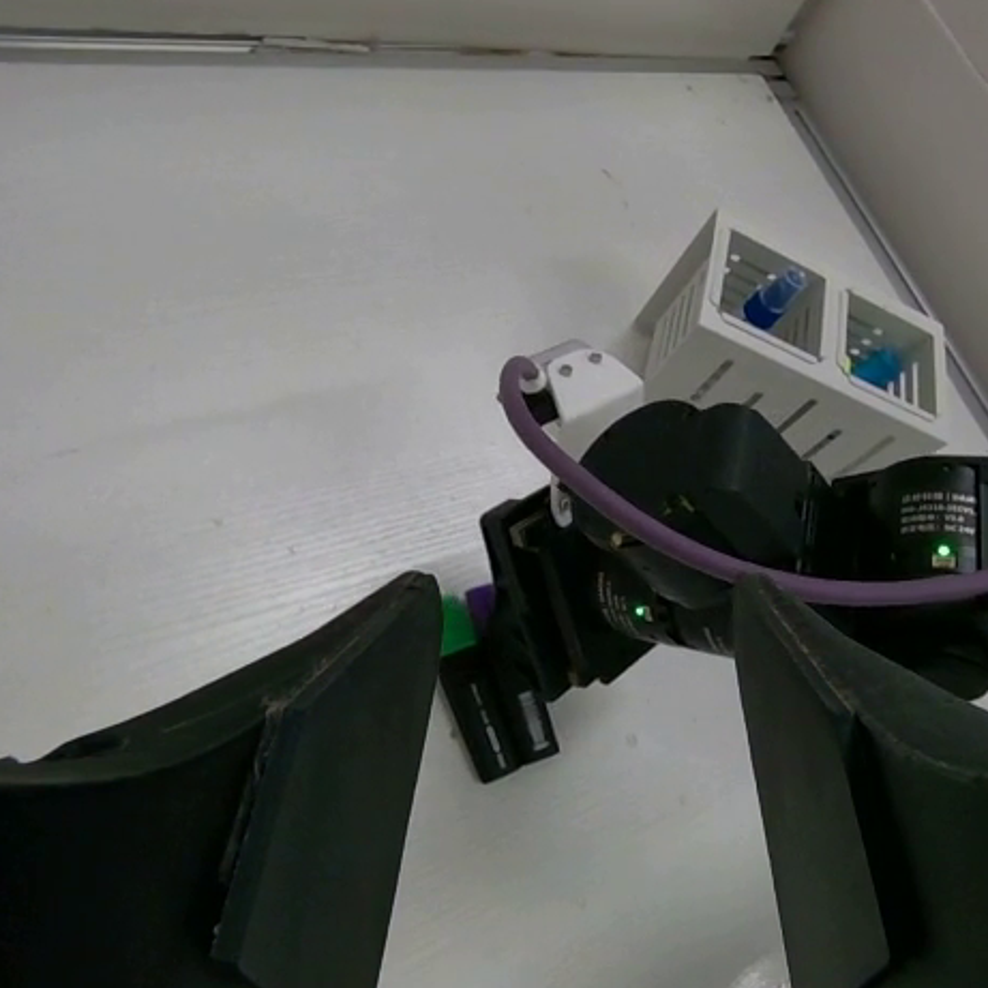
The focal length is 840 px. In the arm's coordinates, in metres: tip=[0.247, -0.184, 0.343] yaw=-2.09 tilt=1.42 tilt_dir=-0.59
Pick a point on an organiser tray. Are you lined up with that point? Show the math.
Organiser tray: pixel (783, 367)
Going straight down, the gripper lands at: (331, 829)
Gap right in the image ≈ 0.210 m
Gap up in the image ≈ 0.258 m
Image right, in the arm's axes = (cos(yaw), sin(yaw)) = (cos(-2.09), sin(-2.09)) = (-0.496, -0.868)
Image up, in the arm's axes = (-sin(yaw), cos(yaw)) = (0.868, -0.496)
Move = gap right × image right + gap up × image up = 0.210 × (-0.496, -0.868) + 0.258 × (0.868, -0.496) = (0.120, -0.310) m
Goal = tip + move = (0.247, -0.184) + (0.120, -0.310) = (0.367, -0.494) m
Distance to move = √(0.120² + (-0.310)²) = 0.332 m
Lined up (within 0.02 m)? 0.332 ≥ 0.02, so no
